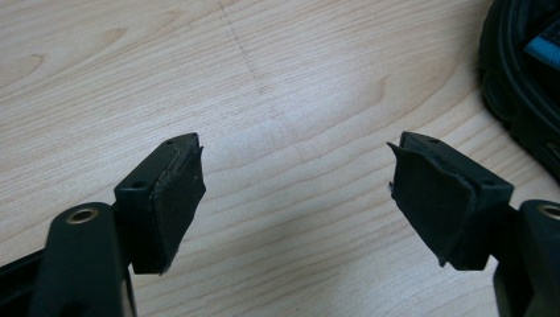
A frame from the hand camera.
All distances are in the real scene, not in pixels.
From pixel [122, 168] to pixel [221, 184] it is 53 mm.
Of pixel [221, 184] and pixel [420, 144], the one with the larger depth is pixel [221, 184].
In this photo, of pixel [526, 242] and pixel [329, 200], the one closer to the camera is pixel [526, 242].
